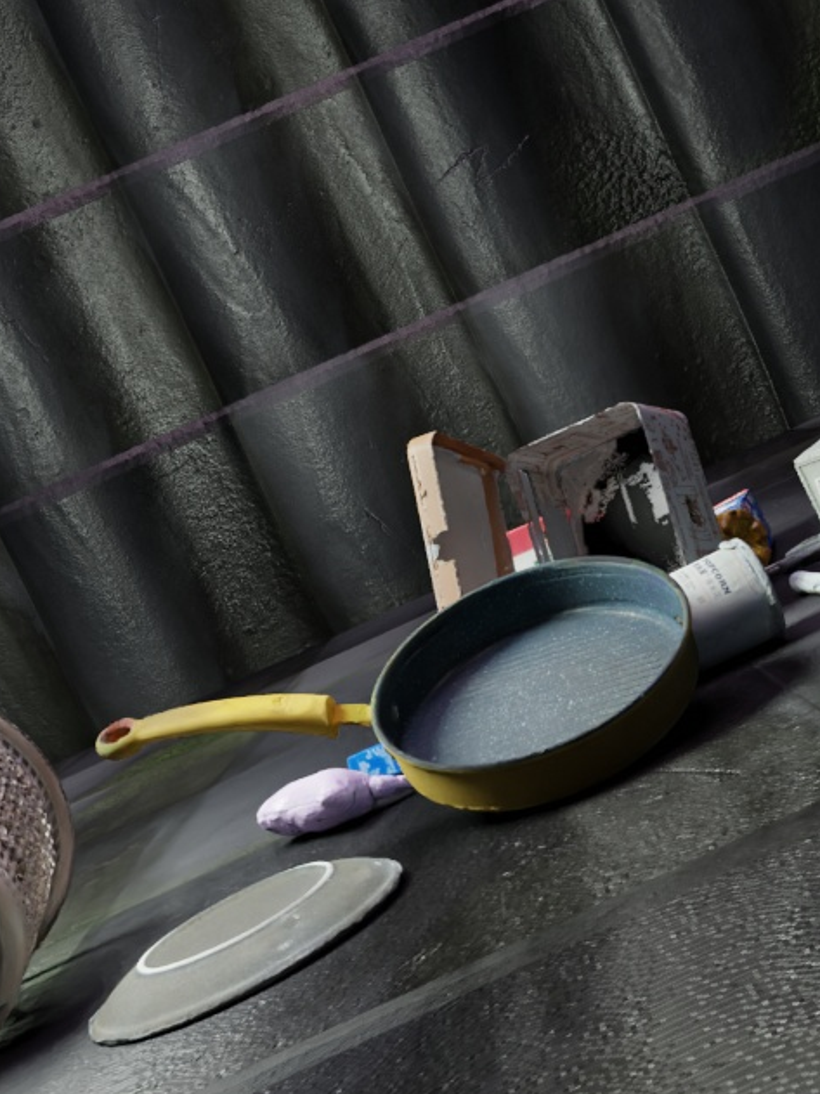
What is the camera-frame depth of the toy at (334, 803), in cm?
109.3
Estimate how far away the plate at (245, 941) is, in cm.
84.0
